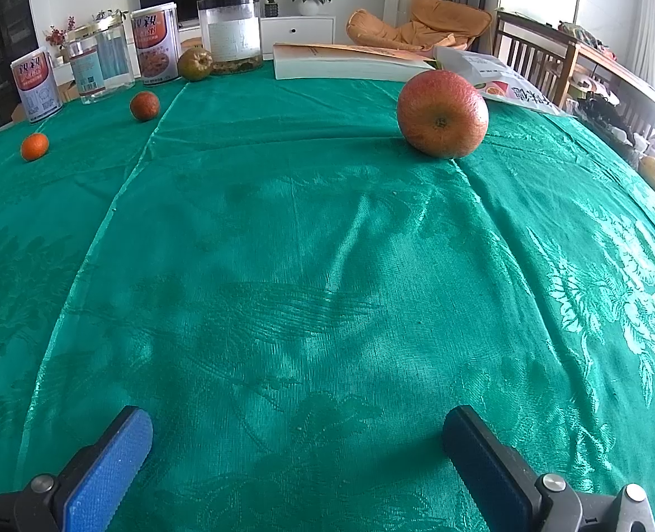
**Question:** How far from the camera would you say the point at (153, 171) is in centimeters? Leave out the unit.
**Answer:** 22

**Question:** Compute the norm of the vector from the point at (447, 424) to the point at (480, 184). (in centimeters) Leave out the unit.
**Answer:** 18

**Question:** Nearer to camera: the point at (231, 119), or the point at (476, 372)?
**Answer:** point at (476, 372)

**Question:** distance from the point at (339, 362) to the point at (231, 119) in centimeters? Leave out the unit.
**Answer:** 24

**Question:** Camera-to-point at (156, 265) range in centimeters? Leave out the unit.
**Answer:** 15

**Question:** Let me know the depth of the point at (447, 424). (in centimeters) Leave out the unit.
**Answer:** 10

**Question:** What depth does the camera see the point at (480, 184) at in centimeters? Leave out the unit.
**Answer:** 22

